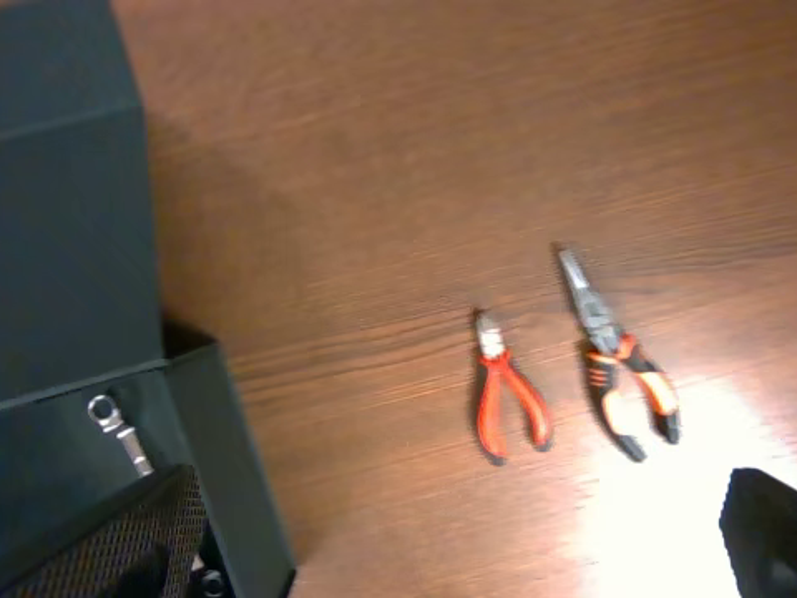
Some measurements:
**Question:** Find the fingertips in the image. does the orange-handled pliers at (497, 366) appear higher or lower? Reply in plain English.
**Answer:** The orange-handled pliers at (497, 366) is higher in the image.

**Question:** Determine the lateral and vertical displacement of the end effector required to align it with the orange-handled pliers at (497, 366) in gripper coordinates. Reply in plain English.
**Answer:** Move the gripper 2.3 centimeters right and 13.3 centimeters down.

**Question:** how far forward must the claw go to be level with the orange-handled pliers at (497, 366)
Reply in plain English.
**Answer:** The orange-handled pliers at (497, 366) are 25.8 centimeters ahead.

